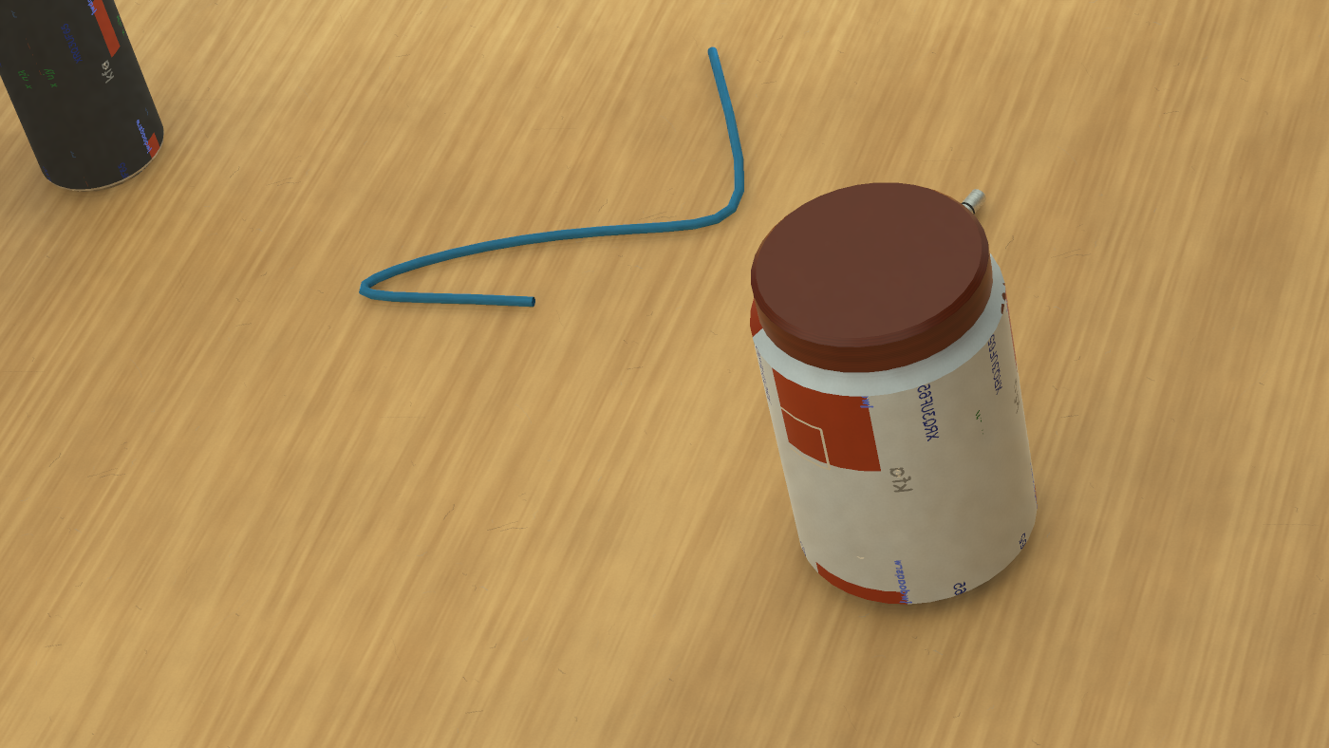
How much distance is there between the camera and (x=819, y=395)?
3.088 feet

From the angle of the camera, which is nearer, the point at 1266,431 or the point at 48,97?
the point at 1266,431

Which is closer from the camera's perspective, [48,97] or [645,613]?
[645,613]

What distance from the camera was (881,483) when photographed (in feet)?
3.156

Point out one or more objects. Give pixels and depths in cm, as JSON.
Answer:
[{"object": "jar", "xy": [893, 392], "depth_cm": 93.3}]

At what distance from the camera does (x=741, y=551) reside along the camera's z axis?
1.040 meters

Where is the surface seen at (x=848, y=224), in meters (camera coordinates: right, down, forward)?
(0.058, -0.047, 0.962)

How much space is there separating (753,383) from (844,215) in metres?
0.145

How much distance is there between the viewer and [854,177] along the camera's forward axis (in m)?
1.167

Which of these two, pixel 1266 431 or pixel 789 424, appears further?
pixel 1266 431

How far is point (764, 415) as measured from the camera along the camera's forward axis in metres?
1.085

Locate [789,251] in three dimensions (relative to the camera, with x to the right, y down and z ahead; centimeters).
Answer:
(3.9, -3.9, 95.8)

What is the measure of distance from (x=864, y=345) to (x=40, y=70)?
0.428 meters

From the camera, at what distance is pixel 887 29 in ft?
4.030

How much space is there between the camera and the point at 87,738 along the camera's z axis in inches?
40.75

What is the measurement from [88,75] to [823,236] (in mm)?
381

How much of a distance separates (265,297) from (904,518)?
0.321m

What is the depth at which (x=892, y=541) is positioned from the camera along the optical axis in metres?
0.981
